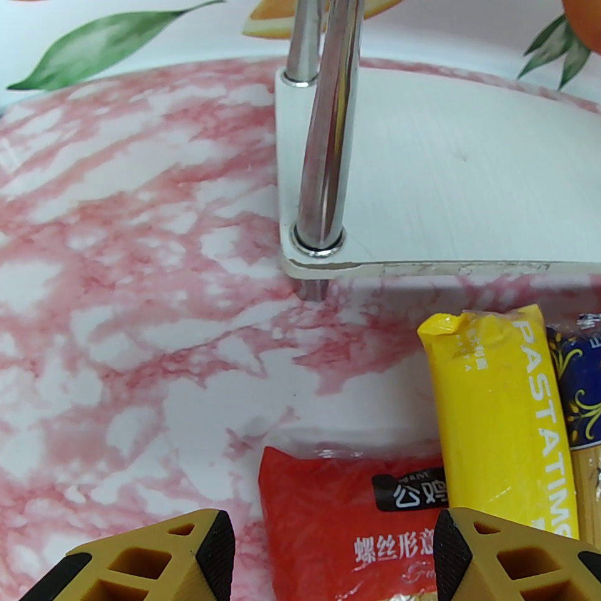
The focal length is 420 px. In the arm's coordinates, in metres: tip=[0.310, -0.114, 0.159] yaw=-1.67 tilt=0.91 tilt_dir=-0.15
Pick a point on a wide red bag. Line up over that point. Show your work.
Wide red bag: pixel (343, 536)
Spot straight below the gripper: (294, 510)
Error right in the image ≈ 0.024 m
Error up in the image ≈ -0.014 m
Image right, in the arm's axes = (cos(yaw), sin(yaw)) = (cos(-1.67), sin(-1.67)) = (-0.099, -0.995)
Image up, in the arm's axes = (-sin(yaw), cos(yaw)) = (0.995, -0.099)
Move = error right * image right + error up * image up = 0.024 * (-0.099, -0.995) + (-0.014) * (0.995, -0.099) = (-0.016, -0.022) m
Target = tip + move = (0.310, -0.114) + (-0.016, -0.022) = (0.294, -0.136) m
Length of the move = sqrt((-0.016)^2 + (-0.022)^2) = 0.027 m
Already lined up (within 0.02 m)? 0.027 >= 0.02, so no
